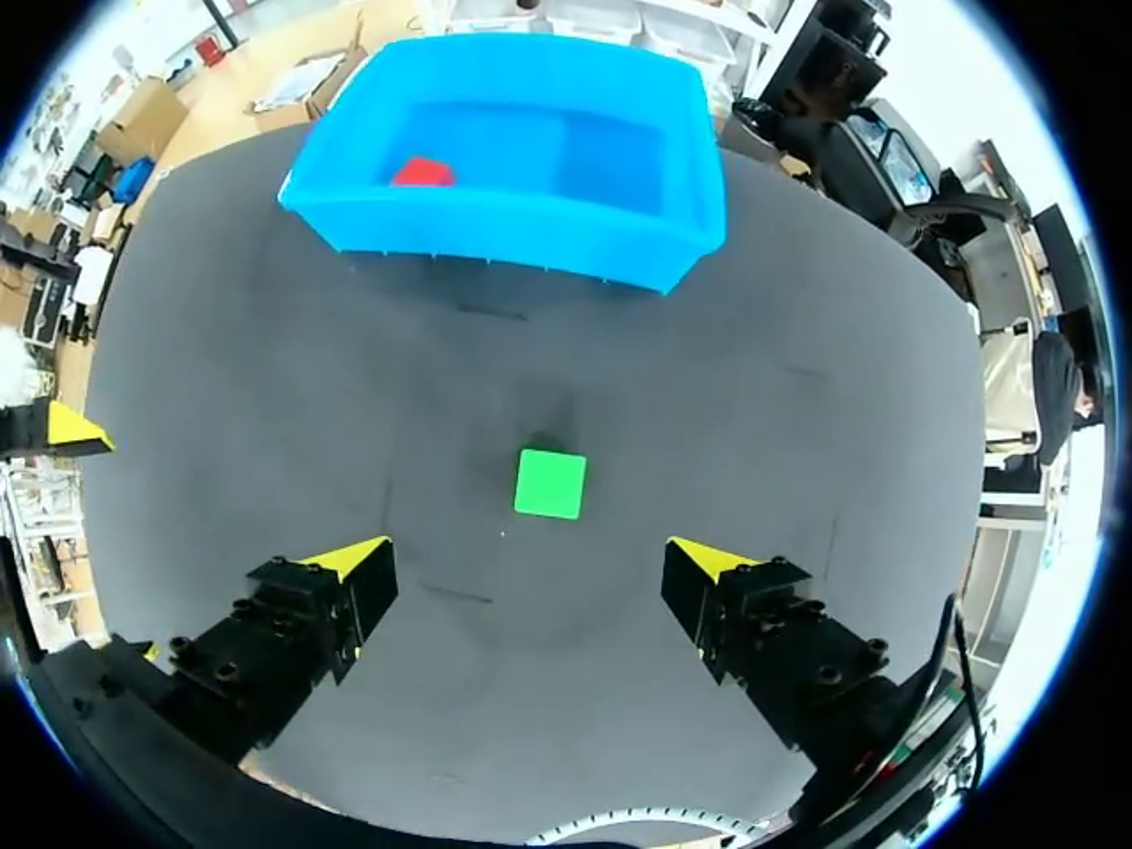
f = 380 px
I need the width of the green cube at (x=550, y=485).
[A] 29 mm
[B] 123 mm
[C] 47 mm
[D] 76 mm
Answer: [A]
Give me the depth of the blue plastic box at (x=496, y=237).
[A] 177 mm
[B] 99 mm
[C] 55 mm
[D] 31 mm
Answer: [A]
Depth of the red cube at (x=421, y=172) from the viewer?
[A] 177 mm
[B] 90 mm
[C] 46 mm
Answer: [A]
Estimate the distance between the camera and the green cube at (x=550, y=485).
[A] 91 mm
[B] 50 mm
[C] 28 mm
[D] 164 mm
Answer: [D]
